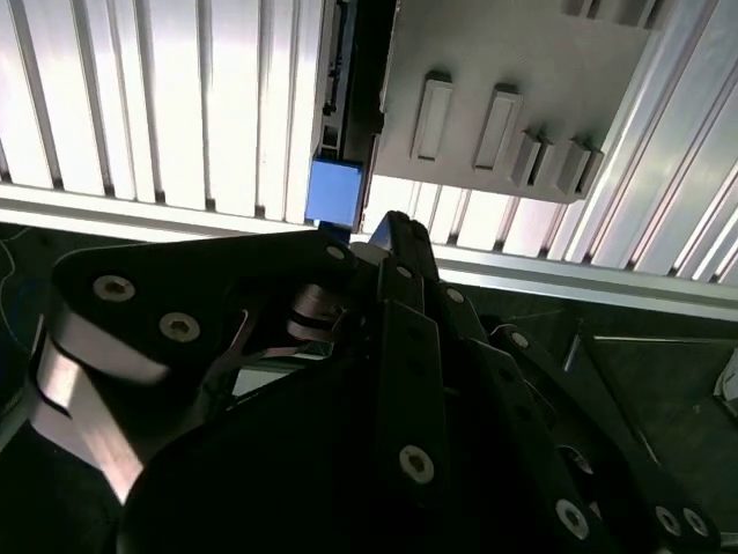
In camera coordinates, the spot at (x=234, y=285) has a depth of 9.0 centimeters.
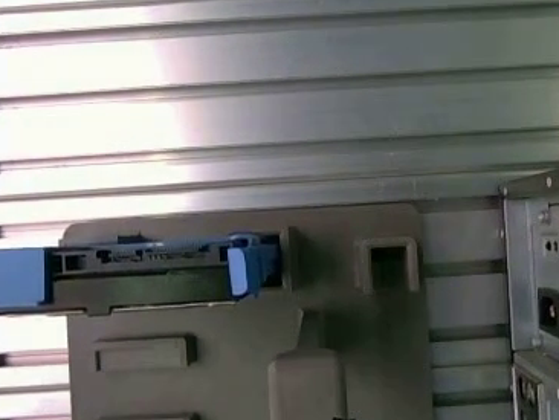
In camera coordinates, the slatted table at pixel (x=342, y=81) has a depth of 37.4 centimeters.
